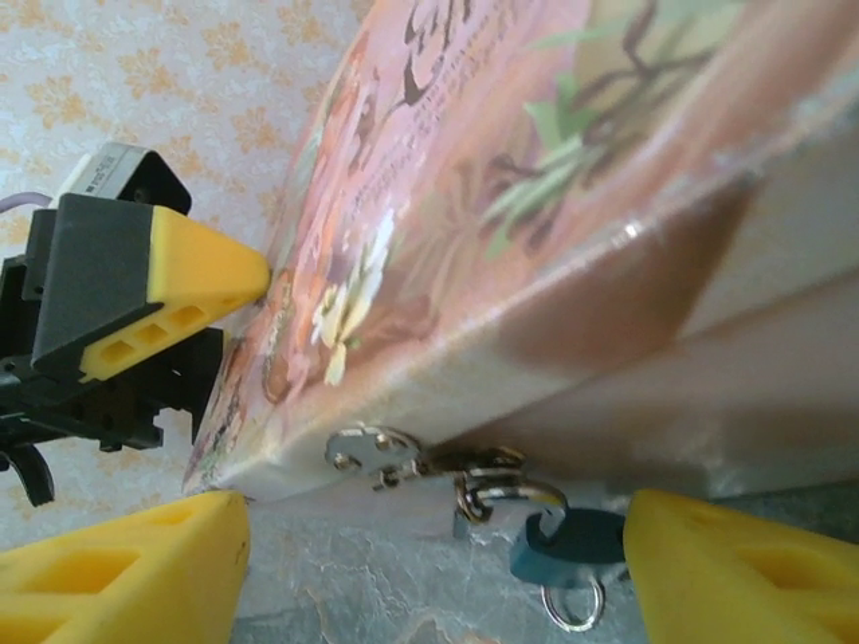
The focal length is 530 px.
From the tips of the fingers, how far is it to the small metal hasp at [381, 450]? 22 millimetres
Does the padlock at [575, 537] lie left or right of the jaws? right
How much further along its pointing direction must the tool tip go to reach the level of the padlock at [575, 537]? 7 millimetres
